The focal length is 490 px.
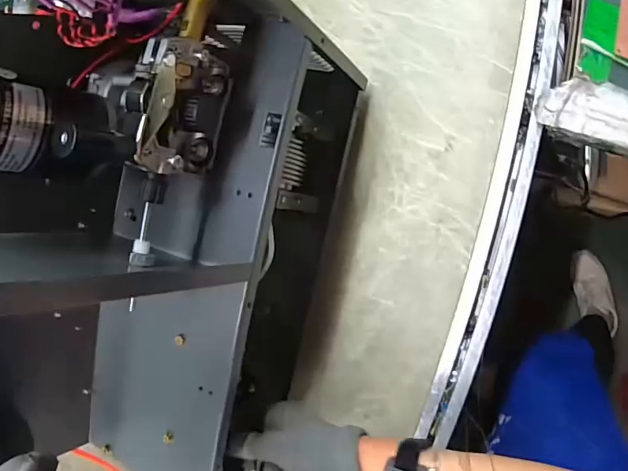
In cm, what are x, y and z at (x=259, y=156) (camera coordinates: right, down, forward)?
(-4.0, -5.8, 35.6)

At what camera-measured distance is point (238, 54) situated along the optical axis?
1.172ft

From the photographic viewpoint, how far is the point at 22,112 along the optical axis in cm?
22.7

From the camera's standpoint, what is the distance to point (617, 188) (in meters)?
0.732

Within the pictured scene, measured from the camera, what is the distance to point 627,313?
39.45 inches

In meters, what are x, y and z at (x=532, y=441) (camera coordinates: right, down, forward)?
(0.275, 0.256, 0.526)

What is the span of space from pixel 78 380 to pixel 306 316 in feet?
0.796

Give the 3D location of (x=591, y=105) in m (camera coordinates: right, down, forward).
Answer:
(0.265, -0.126, 0.400)

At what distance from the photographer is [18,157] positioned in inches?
9.41

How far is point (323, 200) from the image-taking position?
50.6cm

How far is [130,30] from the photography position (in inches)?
13.85

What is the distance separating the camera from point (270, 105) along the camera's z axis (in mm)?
351

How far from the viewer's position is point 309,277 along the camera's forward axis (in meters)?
0.508

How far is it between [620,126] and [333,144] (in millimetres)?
295
